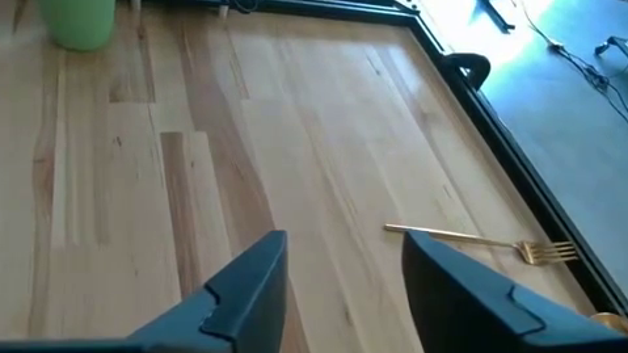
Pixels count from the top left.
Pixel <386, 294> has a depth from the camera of 378 mm.
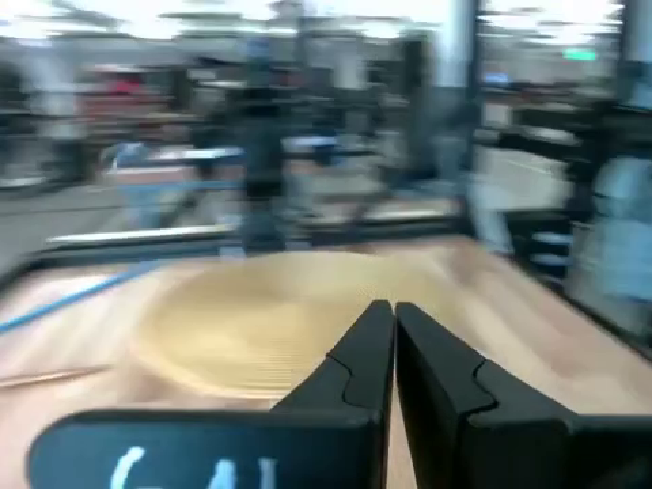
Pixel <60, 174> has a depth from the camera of 3929 mm.
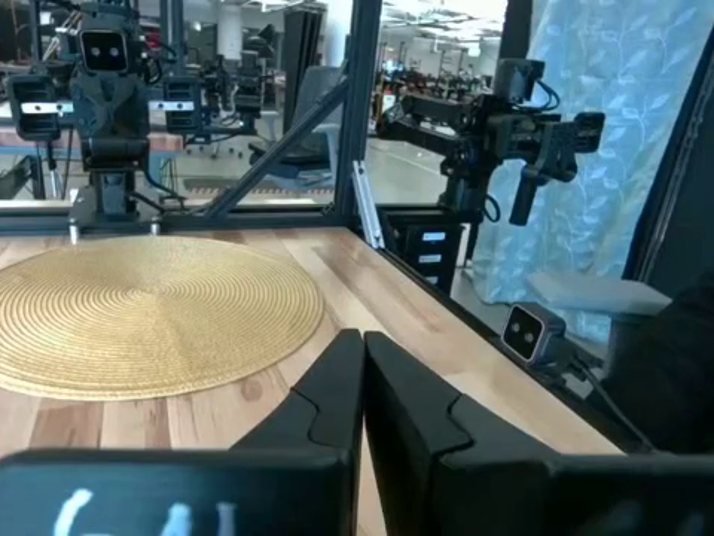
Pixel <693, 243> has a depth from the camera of 987 mm.
